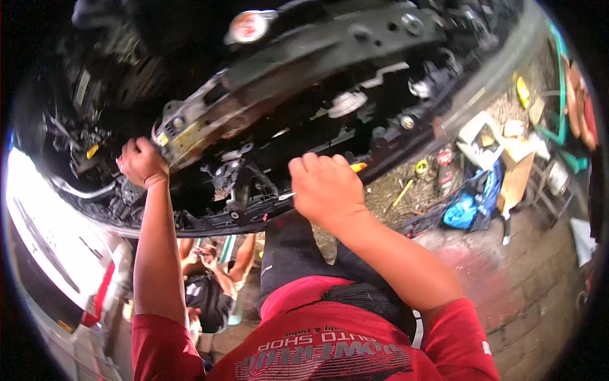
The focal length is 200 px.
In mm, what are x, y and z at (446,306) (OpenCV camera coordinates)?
(224, 181, 212)

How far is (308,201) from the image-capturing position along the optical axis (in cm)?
29.3

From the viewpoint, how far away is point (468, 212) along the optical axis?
1098 millimetres

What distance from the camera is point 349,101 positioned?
259mm

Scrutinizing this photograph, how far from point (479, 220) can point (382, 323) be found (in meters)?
1.49

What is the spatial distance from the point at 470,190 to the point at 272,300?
1.50m

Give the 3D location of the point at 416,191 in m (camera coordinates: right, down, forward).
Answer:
(0.788, -0.014, 1.245)

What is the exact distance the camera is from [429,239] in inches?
56.41

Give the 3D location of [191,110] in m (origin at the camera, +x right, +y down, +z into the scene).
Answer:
(-0.176, -0.126, 0.243)

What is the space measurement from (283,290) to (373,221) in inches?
12.89

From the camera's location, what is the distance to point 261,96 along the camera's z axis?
24.5cm

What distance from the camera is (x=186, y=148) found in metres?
0.30

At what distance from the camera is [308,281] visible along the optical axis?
463 mm

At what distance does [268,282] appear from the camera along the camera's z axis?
52.4cm

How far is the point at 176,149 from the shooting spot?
305mm
